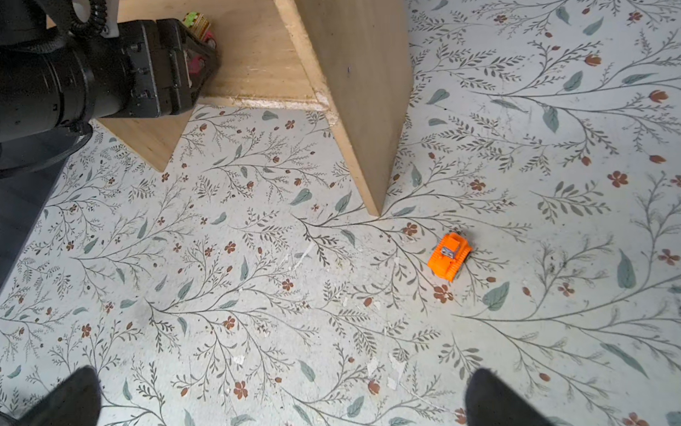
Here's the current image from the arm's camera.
(1) The spot at [658, 43]: more than 1000 mm from the lens or not?
[A] Yes [B] No
Solution: B
(2) Is the spot at [494, 135] nearer to the camera than the spot at [305, 404], or the other way round?
[A] the spot at [494, 135] [B] the spot at [305, 404]
Solution: B
(3) How far apart are the spot at [652, 225] and the spot at [658, 43] in real space, point to point?
[A] 52 mm [B] 84 mm [C] 214 mm [D] 134 mm
Solution: C
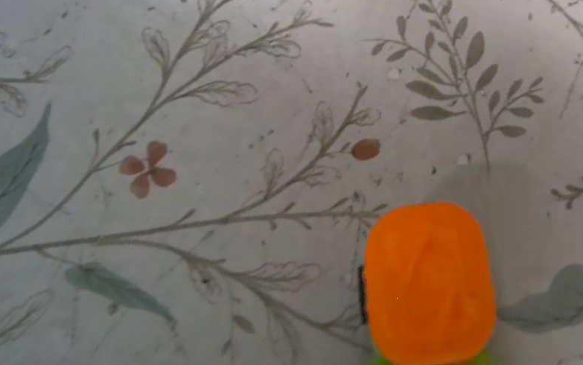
(4) The spot at [508, 217]: more than 80 mm from the lens or not?
[A] No [B] Yes
Solution: B
(5) Is the spot at [561, 305] nearer to the camera than the spot at [83, 364], or the other way round?
[A] the spot at [561, 305] [B] the spot at [83, 364]
Solution: A
(6) How far apart are the spot at [561, 305] and the spot at [418, 42] in real space, point to point?
[A] 152 mm [B] 79 mm
Solution: B
